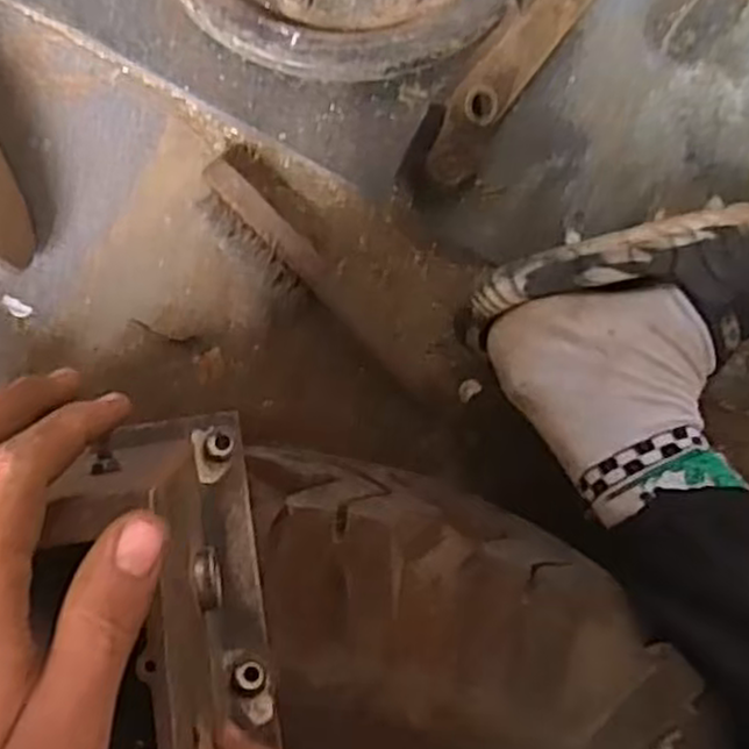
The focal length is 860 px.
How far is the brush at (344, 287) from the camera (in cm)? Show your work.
Edges: (219, 154), (459, 396)
Real size across the line of sight ≈ 24.5 cm
Size in the image = √((459 - 219)² + (396 - 154)²) = 341 px
Distance from the camera = focal length × real size / size in the image = 860 × 24.5 / 341 = 61.8 cm
